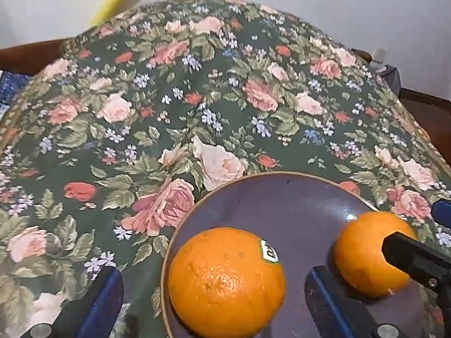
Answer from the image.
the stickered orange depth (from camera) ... 14 centimetres
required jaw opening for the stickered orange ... 6 centimetres
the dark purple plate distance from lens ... 24 centimetres
